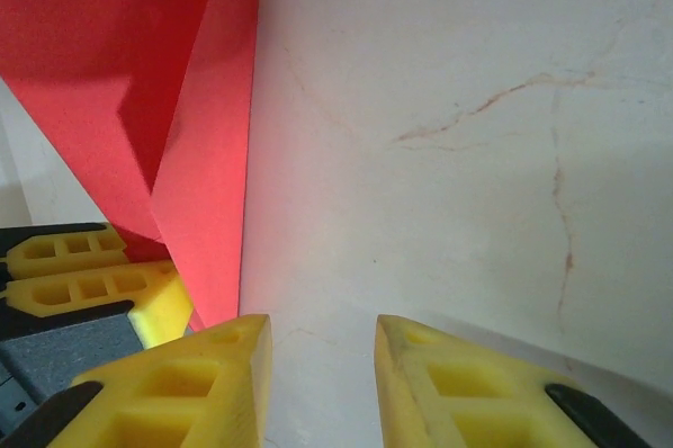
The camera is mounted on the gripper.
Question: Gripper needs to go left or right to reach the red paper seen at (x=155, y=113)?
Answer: left

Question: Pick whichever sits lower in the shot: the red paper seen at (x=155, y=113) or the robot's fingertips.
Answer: the robot's fingertips

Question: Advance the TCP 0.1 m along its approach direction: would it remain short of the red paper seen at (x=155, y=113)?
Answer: no

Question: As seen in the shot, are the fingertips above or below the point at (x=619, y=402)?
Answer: above

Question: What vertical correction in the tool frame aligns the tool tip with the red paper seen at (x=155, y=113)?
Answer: 0.033 m up

